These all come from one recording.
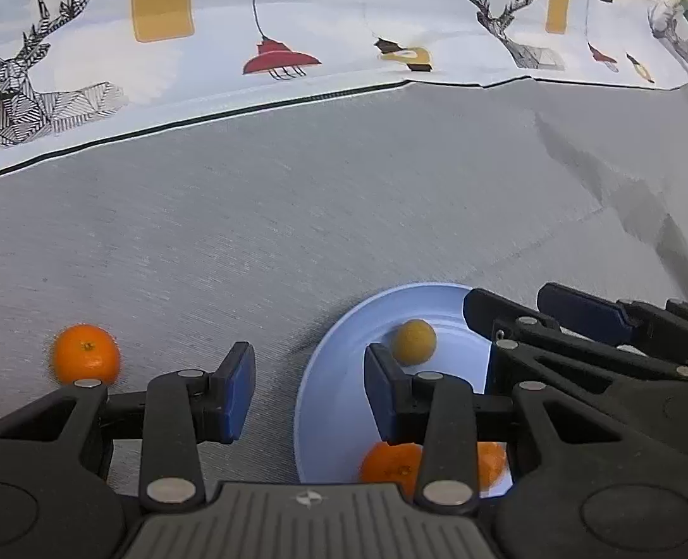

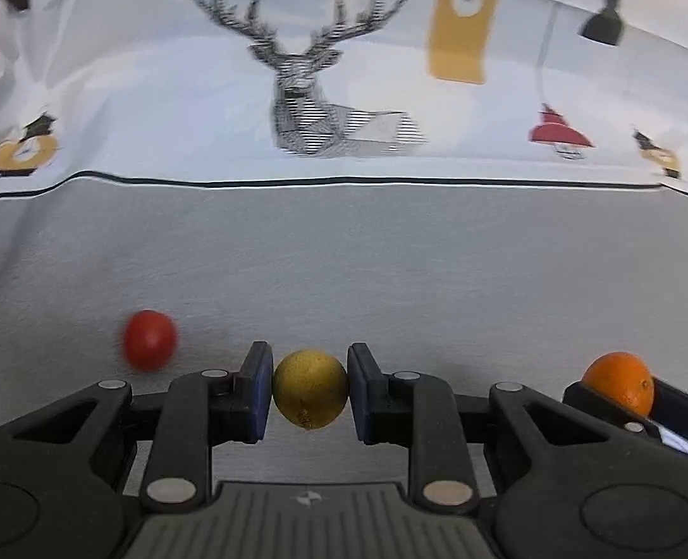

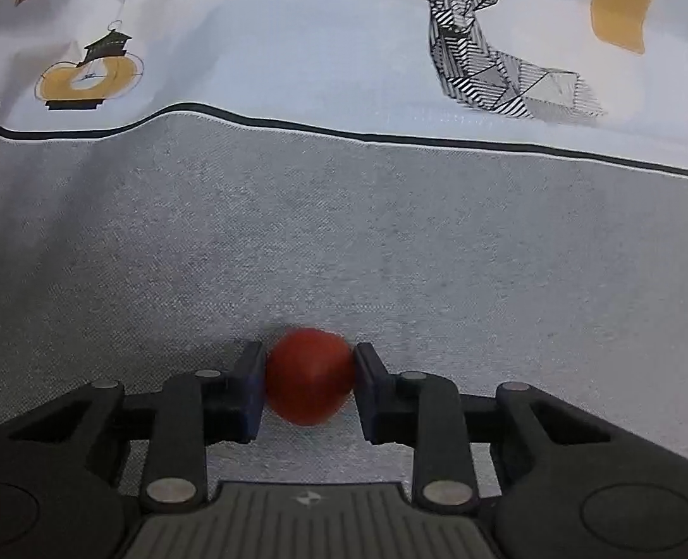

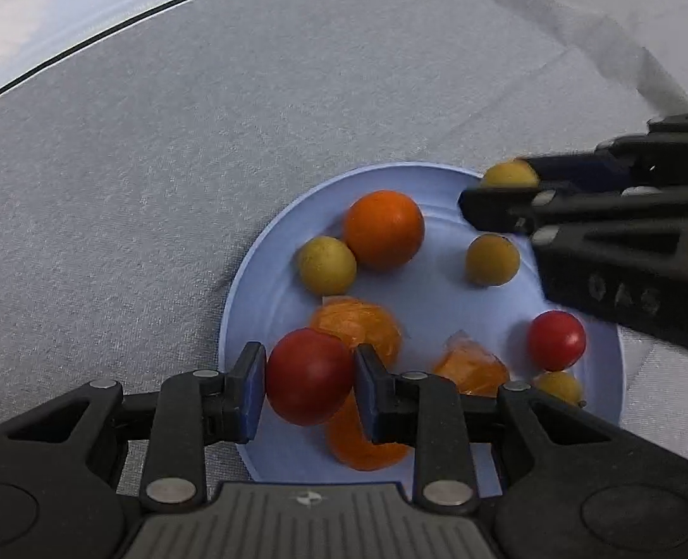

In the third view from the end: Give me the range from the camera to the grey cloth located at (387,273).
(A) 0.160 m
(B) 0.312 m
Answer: (B) 0.312 m
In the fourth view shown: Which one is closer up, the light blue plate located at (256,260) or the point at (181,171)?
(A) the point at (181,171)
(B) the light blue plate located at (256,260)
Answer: (B) the light blue plate located at (256,260)
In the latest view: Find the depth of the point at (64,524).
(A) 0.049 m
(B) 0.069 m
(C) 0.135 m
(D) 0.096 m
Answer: (A) 0.049 m
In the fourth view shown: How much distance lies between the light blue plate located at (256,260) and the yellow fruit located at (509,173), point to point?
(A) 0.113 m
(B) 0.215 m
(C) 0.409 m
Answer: (A) 0.113 m
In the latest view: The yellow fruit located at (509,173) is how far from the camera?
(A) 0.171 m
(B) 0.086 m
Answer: (A) 0.171 m
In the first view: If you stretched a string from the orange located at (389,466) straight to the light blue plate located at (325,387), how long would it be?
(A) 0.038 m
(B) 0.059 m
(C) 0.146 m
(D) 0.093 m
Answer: (B) 0.059 m
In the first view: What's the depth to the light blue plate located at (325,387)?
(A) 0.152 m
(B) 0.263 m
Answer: (B) 0.263 m
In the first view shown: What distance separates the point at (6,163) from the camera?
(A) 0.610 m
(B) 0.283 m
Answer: (B) 0.283 m
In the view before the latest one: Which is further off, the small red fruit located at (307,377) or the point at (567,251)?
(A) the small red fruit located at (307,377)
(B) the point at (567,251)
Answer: (B) the point at (567,251)
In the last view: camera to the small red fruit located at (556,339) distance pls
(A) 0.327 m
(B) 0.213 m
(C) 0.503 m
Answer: (B) 0.213 m
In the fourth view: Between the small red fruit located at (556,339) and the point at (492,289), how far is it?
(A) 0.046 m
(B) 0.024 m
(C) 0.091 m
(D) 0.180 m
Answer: (A) 0.046 m
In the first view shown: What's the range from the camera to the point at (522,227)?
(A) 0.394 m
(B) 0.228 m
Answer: (A) 0.394 m
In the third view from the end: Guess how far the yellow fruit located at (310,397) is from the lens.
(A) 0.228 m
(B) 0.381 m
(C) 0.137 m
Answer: (C) 0.137 m
